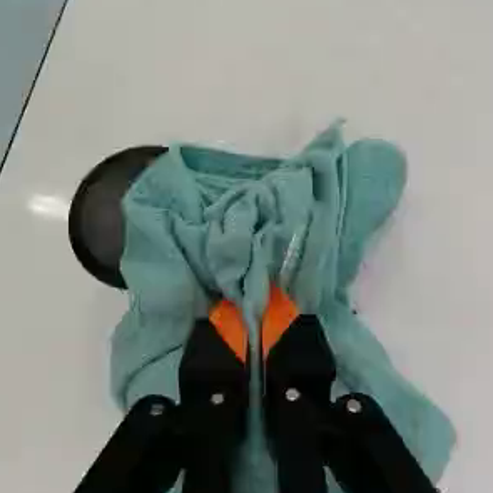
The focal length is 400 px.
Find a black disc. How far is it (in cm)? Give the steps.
Position in the image: (96, 219)
Opposite edges: (90, 272), (126, 149)
Span in the image = √((126 − 90)² + (272 − 149)²) = 128 px
Real span ≈ 7.8 cm
Depth = focal length × real span / span in the image = 400 × 7.8 / 128 = 24.4 cm
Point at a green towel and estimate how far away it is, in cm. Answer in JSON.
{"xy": [214, 219], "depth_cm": 17.6}
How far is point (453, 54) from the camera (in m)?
0.257
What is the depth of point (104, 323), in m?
0.219
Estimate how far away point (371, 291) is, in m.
0.218
